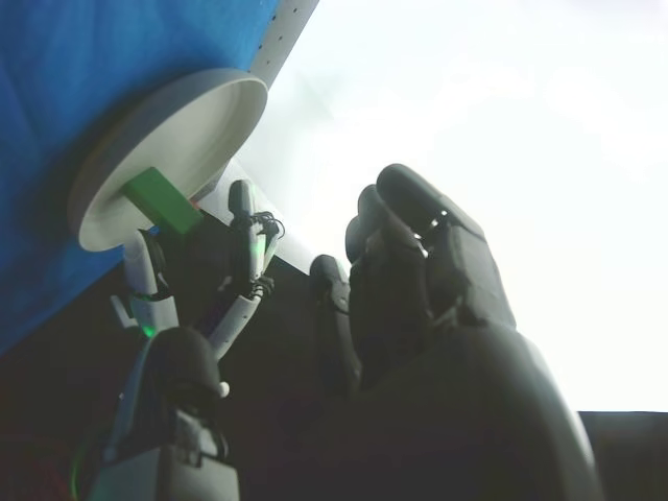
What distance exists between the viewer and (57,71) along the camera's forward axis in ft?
0.483

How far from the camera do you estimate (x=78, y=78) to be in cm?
16.0

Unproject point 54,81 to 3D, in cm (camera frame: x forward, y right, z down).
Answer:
(15.0, -13.5, -8.3)

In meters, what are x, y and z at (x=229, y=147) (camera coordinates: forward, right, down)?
(0.372, -0.139, -0.129)

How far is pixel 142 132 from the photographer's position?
0.650 feet

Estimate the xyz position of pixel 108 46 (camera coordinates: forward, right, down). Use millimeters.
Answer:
(159, -118, -104)

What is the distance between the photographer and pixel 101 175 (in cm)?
20.1

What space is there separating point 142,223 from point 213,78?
0.202 metres

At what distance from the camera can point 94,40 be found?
5.89 inches

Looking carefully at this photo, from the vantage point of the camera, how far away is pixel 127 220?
0.335 meters

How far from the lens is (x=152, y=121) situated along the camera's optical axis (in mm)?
200

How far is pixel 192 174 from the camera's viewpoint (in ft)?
1.226

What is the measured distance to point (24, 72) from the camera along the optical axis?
134 millimetres
